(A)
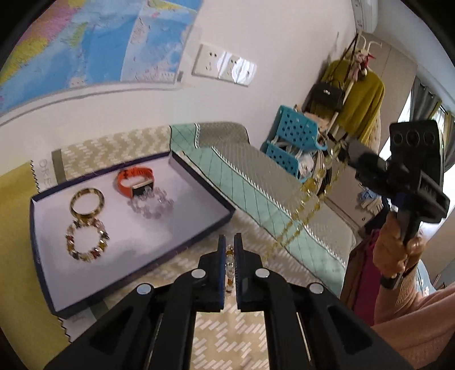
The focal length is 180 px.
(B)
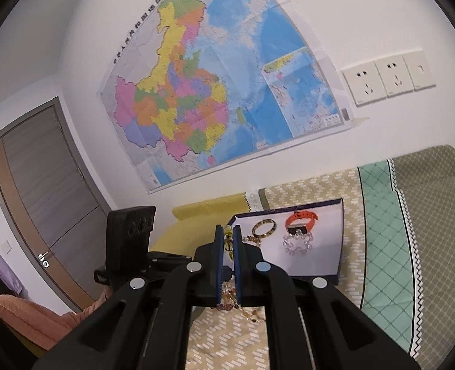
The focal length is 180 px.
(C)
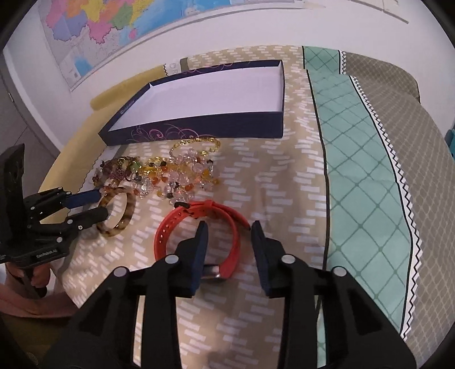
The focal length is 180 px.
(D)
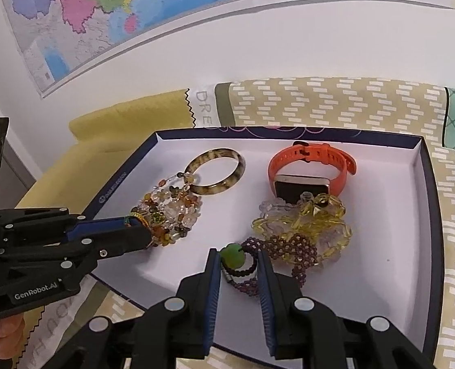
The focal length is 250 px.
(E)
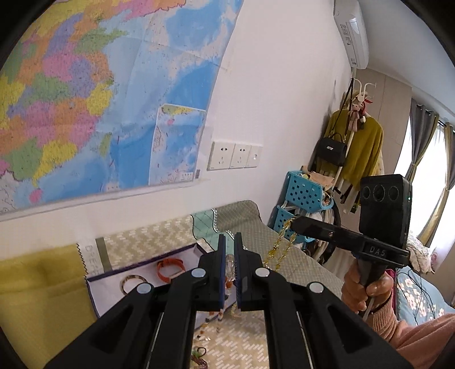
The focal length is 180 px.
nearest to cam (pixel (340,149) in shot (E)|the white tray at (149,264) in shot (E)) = the white tray at (149,264) in shot (E)
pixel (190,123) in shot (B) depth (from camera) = 561 mm
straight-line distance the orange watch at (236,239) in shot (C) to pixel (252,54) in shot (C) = 378 mm
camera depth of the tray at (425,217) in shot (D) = 132 mm
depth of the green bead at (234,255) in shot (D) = 125 mm
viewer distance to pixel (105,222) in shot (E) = 333 mm
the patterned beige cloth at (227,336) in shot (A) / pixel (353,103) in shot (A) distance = 1248 mm
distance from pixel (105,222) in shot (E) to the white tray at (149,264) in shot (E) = 144 mm
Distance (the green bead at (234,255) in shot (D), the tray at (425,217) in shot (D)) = 135 mm
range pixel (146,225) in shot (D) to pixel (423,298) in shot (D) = 196 mm
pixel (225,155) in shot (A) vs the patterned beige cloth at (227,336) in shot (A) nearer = the patterned beige cloth at (227,336) in shot (A)
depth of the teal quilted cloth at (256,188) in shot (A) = 399 mm
